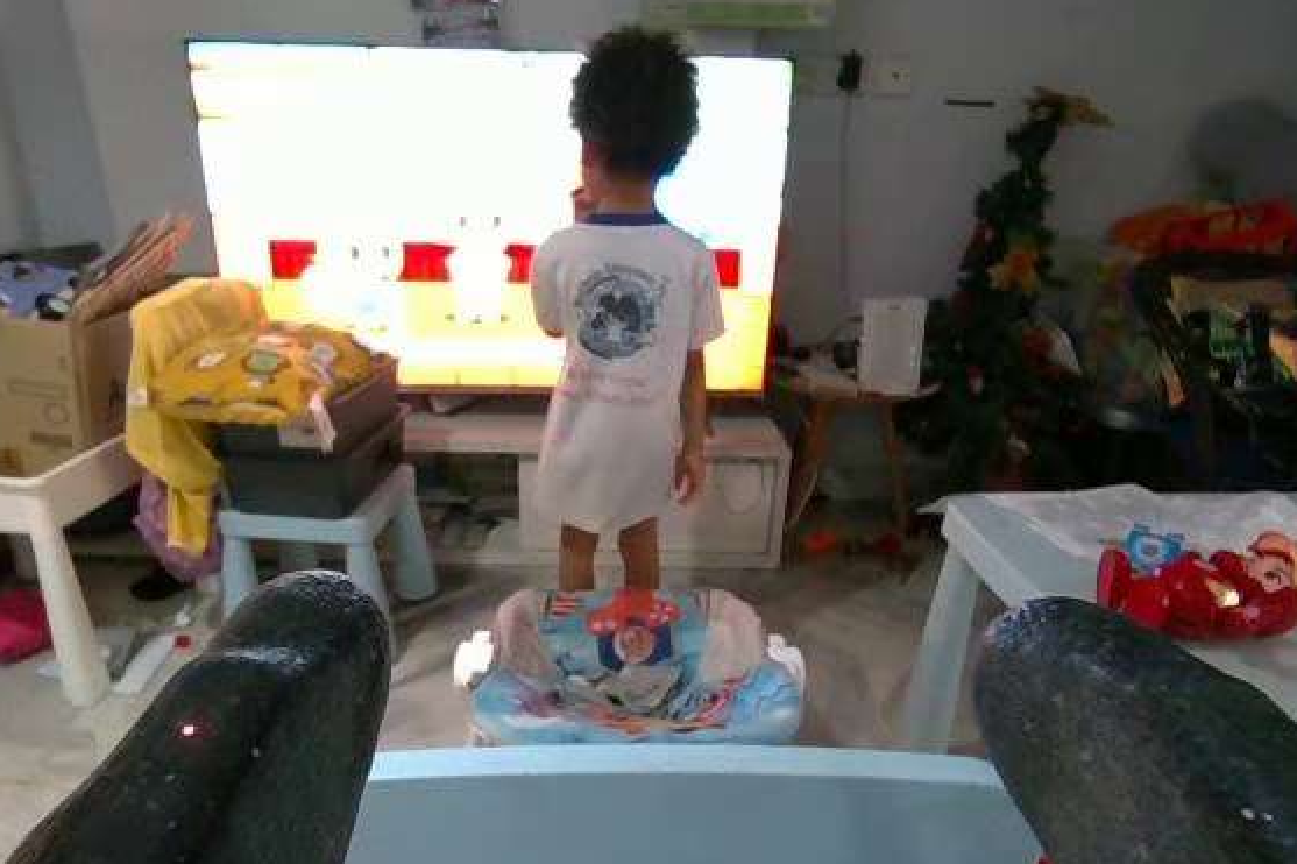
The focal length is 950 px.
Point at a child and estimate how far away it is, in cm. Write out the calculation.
Location: (620, 282)
Opposite edges: (537, 310), (718, 306)
Apparent span = √((718 − 537)² + (310 − 306)²) = 181 px
Real span ≈ 25.6 cm
Distance from the camera = focal length × real span ÷ apparent span = 950 × 25.6 ÷ 181 = 134.4 cm
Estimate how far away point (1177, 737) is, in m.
0.072
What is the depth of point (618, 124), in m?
1.177
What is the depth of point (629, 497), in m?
1.408
